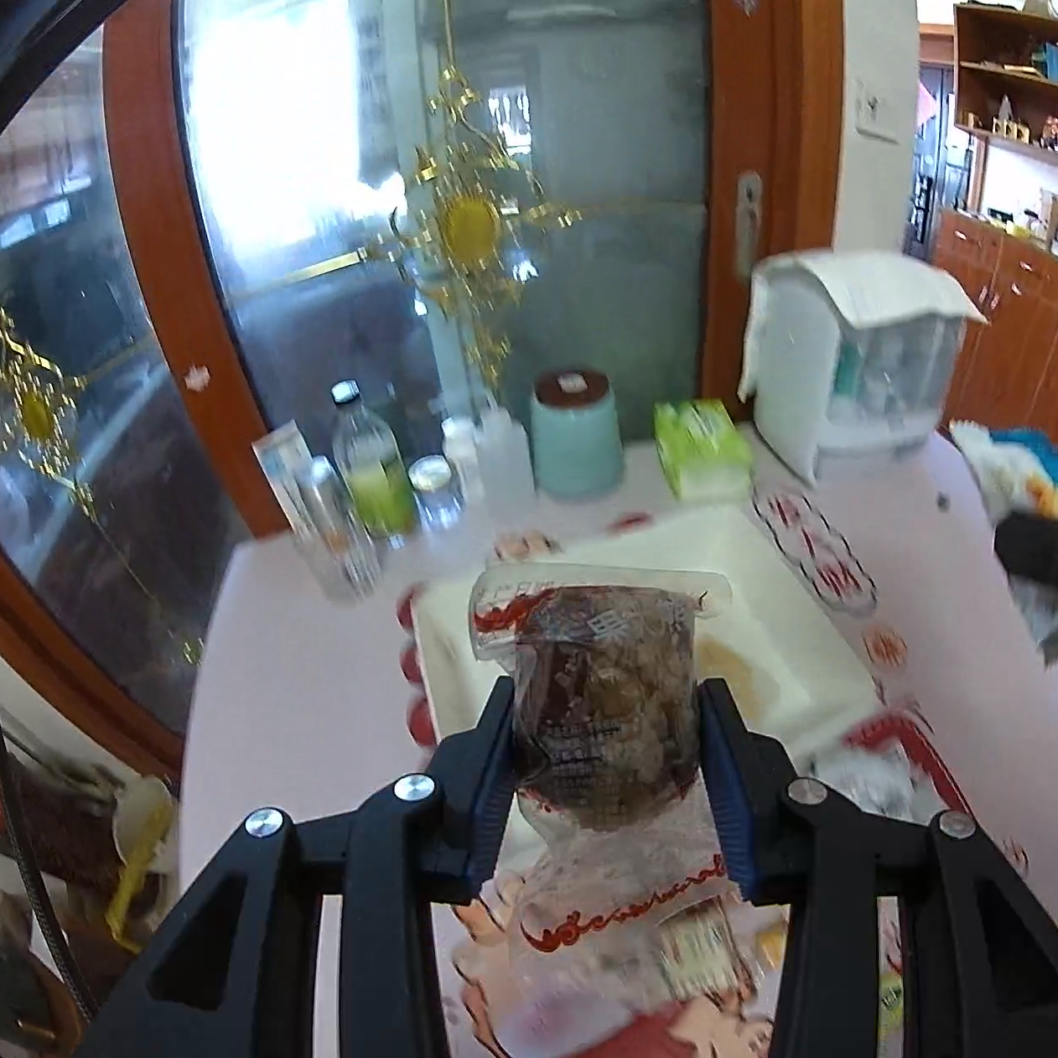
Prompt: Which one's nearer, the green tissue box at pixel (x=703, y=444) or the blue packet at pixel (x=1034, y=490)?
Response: the blue packet

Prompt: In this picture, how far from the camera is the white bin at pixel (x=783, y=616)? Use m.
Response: 0.452 m

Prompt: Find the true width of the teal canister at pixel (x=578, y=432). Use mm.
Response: 107 mm

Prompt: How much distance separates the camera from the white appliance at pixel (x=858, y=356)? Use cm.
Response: 51.8 cm

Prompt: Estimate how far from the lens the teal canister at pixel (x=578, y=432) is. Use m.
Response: 0.573 m

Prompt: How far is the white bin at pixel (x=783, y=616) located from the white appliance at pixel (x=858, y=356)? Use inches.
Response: 12.9 in

